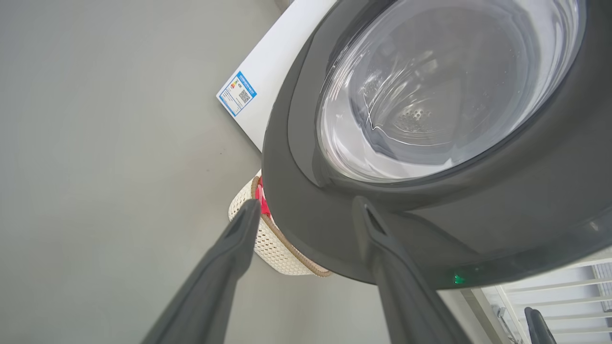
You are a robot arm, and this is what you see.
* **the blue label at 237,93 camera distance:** 0.630 metres.
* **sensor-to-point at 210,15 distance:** 0.812 metres.
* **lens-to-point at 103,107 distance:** 0.461 metres.
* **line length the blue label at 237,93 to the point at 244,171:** 0.218 metres.
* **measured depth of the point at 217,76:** 0.729 metres.
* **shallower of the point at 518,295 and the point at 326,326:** The point at 326,326.
